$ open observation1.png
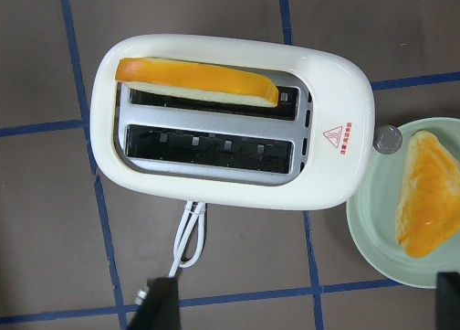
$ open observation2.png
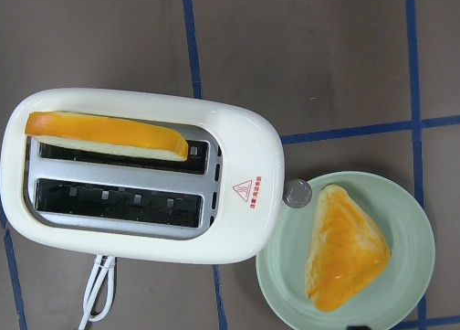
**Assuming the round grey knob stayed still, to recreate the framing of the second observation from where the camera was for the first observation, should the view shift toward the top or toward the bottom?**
toward the top

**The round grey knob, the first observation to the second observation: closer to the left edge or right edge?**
left edge

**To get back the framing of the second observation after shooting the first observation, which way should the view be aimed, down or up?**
up

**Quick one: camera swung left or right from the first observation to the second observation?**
right

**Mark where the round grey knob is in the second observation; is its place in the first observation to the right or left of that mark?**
right

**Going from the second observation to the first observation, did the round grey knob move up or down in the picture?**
up

